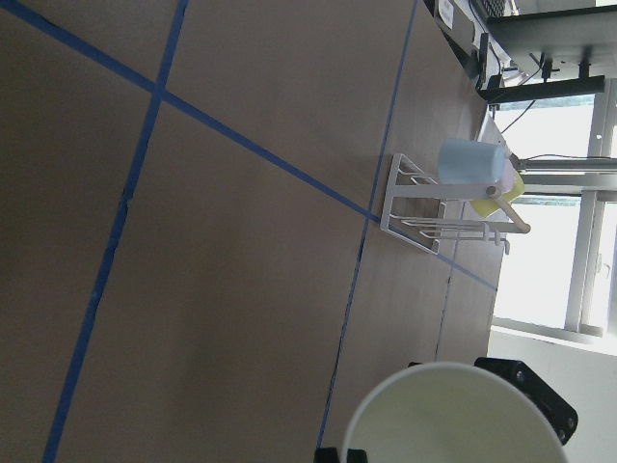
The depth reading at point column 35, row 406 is 34 cm.
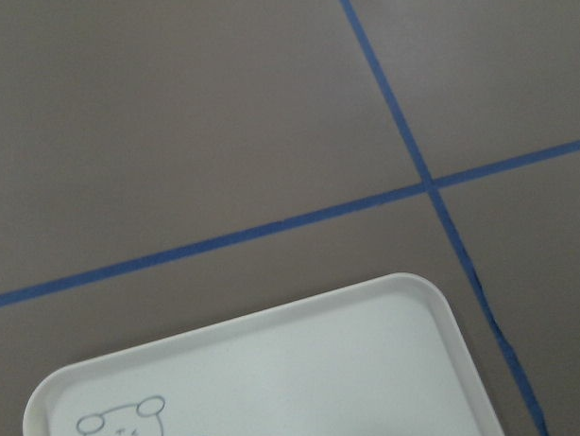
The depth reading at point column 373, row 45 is 43 cm.
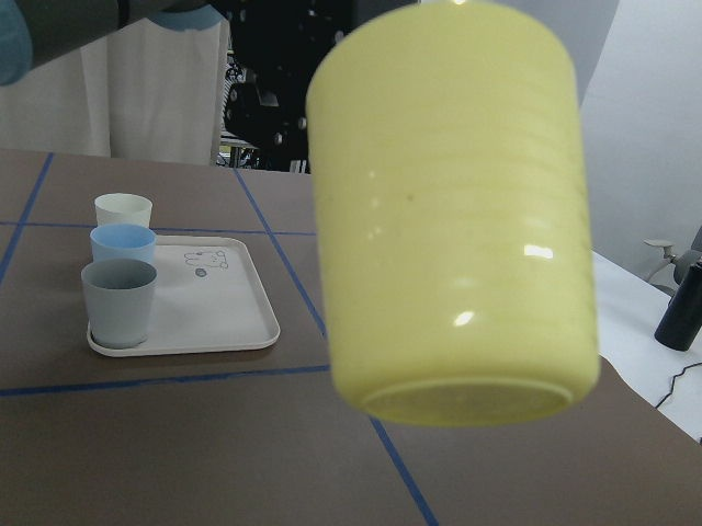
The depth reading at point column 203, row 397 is 53 cm.
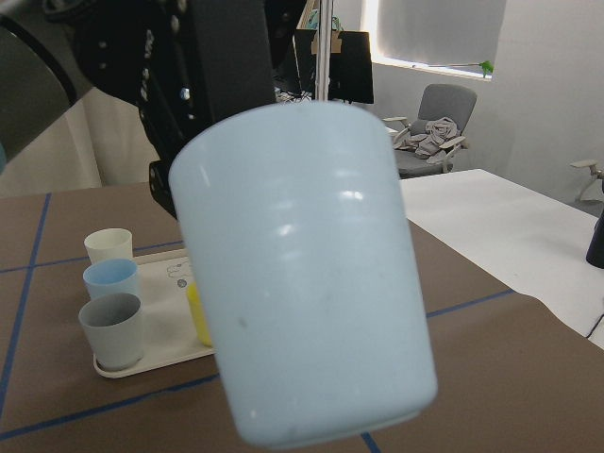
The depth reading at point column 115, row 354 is 57 cm.
